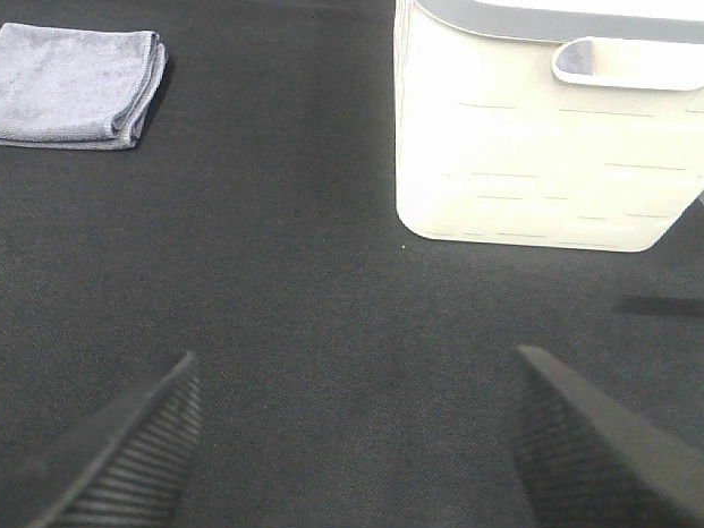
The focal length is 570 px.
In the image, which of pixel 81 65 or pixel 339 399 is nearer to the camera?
pixel 339 399

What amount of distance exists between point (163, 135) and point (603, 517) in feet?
1.65

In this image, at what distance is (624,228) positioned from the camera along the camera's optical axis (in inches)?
17.05

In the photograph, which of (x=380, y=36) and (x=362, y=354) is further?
(x=380, y=36)

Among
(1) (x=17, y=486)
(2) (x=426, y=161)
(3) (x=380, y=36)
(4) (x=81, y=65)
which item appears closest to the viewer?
(1) (x=17, y=486)

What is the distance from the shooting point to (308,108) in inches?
21.71

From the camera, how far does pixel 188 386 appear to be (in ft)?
0.36

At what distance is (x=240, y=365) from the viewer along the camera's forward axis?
1.270 feet

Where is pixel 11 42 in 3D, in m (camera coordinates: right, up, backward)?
(-0.338, 0.221, -0.561)

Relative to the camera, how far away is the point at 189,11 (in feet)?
2.09

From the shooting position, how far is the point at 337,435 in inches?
14.29

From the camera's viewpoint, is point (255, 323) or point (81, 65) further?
point (81, 65)

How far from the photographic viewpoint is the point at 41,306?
0.41 metres

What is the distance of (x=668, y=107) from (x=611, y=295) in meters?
0.16

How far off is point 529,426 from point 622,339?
1.142ft

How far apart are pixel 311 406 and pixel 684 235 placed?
343mm

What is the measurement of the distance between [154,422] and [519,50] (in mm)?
283

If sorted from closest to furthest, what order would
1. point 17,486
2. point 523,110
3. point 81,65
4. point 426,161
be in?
point 17,486 → point 523,110 → point 426,161 → point 81,65

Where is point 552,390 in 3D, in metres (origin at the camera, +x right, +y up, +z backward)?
(0.034, -0.022, -0.099)

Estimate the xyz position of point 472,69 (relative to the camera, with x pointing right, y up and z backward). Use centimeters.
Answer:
(6.8, 11.0, -32.0)

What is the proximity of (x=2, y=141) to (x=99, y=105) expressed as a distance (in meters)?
0.09

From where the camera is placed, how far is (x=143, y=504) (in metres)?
0.09

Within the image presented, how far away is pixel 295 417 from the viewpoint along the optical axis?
368 millimetres
